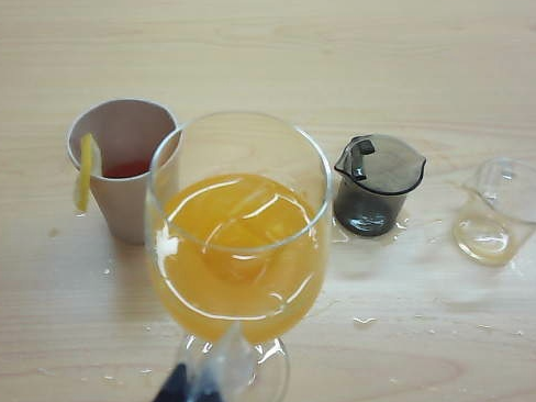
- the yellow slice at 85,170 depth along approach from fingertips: 20 centimeters
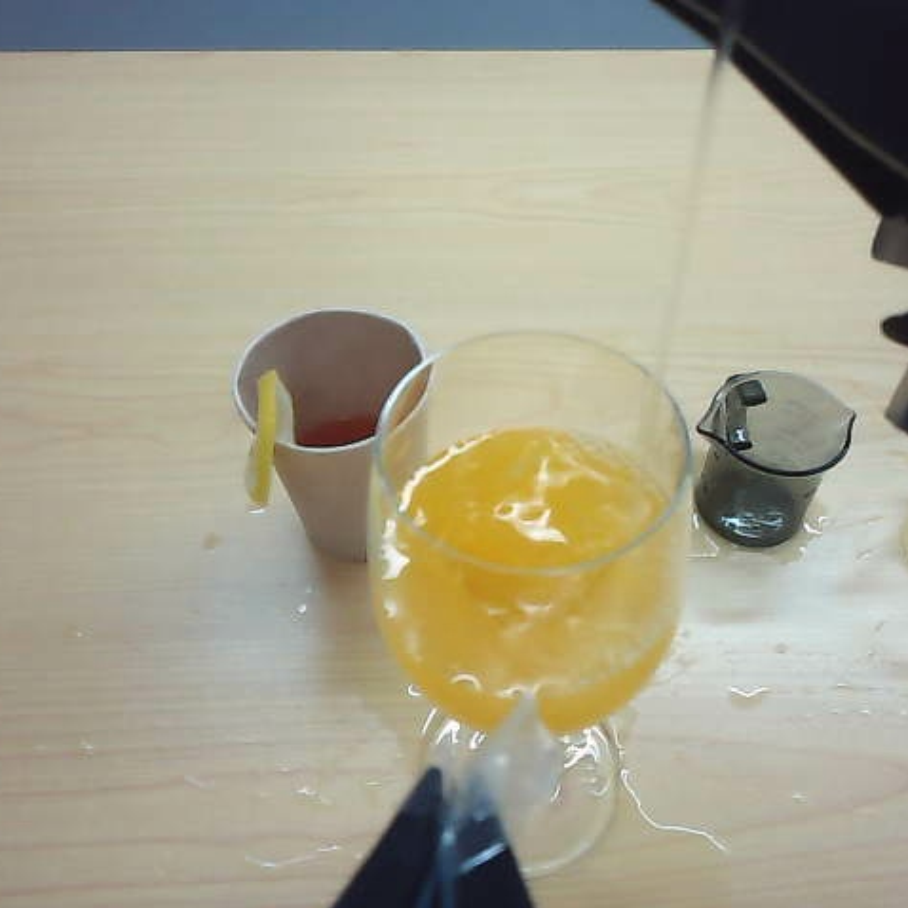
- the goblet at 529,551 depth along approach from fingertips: 10 centimeters
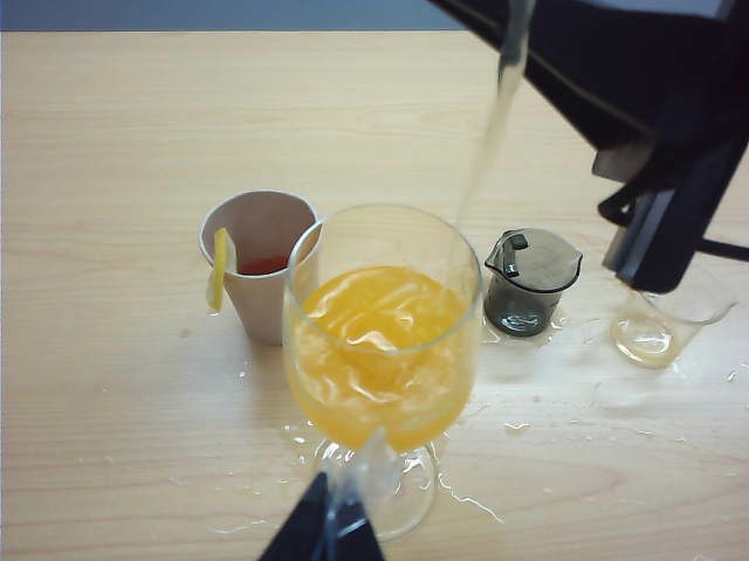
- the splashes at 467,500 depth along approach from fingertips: 15 centimeters
